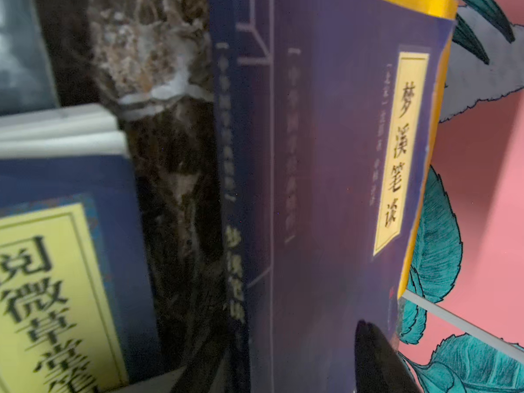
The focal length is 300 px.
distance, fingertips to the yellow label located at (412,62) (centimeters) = 12
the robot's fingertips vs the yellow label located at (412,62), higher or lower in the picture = lower
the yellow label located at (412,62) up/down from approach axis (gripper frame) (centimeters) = up 7
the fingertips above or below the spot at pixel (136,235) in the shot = below
